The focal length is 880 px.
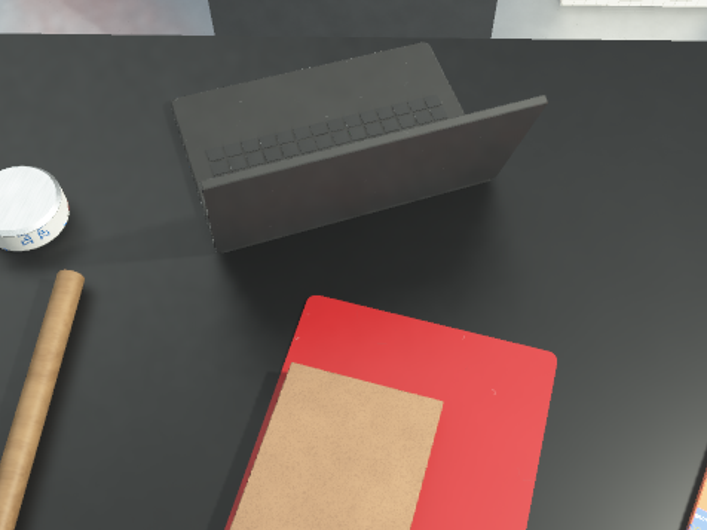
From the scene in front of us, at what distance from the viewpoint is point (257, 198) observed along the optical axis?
2.548 feet

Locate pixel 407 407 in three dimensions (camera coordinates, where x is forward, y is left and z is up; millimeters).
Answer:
(787, -49, -128)

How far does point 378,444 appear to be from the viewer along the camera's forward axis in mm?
769

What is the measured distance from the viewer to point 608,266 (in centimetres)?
89.5

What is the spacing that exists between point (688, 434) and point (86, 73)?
0.754m

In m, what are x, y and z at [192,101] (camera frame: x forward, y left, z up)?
(0.996, 0.175, 0.179)

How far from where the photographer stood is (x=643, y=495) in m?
0.768

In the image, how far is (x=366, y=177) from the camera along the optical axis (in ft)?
2.664

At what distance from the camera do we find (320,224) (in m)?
0.917

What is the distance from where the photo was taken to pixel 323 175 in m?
0.772

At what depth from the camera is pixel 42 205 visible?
89.5 cm

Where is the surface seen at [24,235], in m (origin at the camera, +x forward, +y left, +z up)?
(0.884, 0.315, 0.028)

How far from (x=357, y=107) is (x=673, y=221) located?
1.207 ft

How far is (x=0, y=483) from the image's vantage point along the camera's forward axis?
2.489 feet
